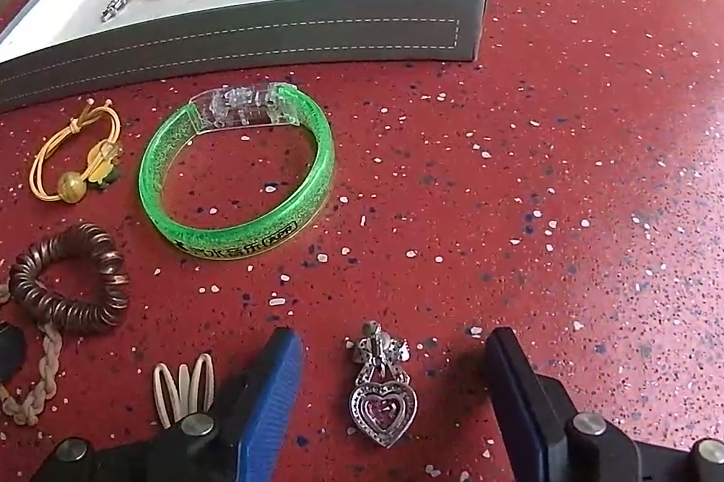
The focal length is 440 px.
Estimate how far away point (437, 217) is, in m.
0.151
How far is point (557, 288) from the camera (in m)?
0.137
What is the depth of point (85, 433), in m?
0.109
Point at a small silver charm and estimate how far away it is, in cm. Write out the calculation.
Location: (385, 402)
Opposite edges: (355, 382), (410, 387)
Apparent size = sqrt((410 - 355)^2 + (387 - 382)^2) = 55 px
Physical size ≈ 1.5 cm
Distance = focal length * physical size / apparent size = 440 * 1.5 / 55 = 12.0 cm
